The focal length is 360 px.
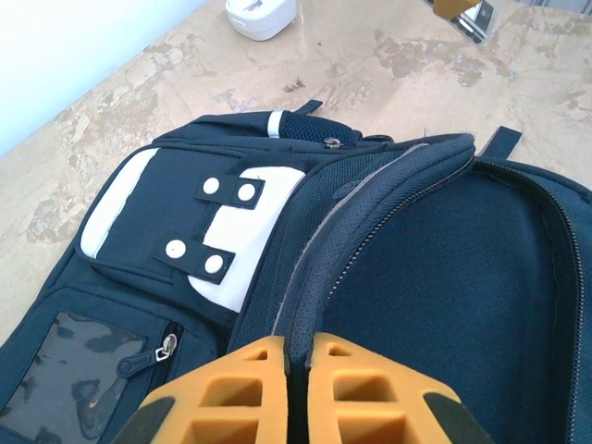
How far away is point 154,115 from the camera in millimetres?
477

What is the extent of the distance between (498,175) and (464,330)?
0.272 ft

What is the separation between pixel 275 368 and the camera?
0.235 ft

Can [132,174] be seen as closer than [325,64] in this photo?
Yes

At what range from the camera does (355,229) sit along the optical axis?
0.094 m

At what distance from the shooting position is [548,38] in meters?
0.484

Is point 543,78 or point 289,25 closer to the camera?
point 543,78

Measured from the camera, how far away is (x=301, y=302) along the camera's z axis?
83 millimetres

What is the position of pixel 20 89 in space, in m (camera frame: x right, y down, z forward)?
(-0.379, -0.182, 0.497)

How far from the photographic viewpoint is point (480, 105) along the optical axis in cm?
42.9

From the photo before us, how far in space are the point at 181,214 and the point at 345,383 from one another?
0.239 meters

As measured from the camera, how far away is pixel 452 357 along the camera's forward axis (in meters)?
0.163

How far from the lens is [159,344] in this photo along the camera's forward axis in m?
0.236

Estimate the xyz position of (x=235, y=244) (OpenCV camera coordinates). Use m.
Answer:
(-0.041, 0.018, 0.262)

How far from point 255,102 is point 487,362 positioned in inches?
15.86

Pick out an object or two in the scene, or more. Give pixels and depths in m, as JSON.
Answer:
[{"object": "bag", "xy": [462, 305], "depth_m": 0.172}]

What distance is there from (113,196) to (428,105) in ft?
1.196

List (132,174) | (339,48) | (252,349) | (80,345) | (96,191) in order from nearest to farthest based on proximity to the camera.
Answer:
(252,349)
(80,345)
(132,174)
(96,191)
(339,48)
